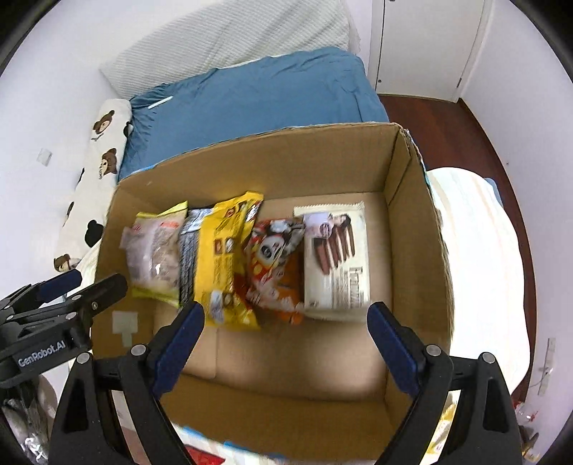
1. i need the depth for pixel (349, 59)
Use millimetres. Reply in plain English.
The distance from the camera to pixel (349, 59) comes out to 811 millimetres.
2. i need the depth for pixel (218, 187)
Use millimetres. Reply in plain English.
The distance from the camera to pixel (218, 187) comes out to 247 millimetres.
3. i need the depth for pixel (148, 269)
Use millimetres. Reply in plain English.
The distance from the camera to pixel (148, 269) comes out to 237 millimetres.
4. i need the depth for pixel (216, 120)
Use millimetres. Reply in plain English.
The distance from the camera to pixel (216, 120) comes out to 819 millimetres.
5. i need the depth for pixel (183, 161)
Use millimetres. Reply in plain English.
The distance from the camera to pixel (183, 161) comes out to 204 millimetres.
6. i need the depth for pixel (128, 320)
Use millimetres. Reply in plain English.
The distance from the camera to pixel (128, 320) comes out to 228 millimetres.
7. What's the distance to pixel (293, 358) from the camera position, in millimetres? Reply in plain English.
Pixel (293, 358) lies at roughly 220 millimetres from the camera.
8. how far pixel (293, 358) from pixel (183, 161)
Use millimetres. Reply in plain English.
The distance separating pixel (293, 358) and pixel (183, 161) is roughly 241 millimetres.
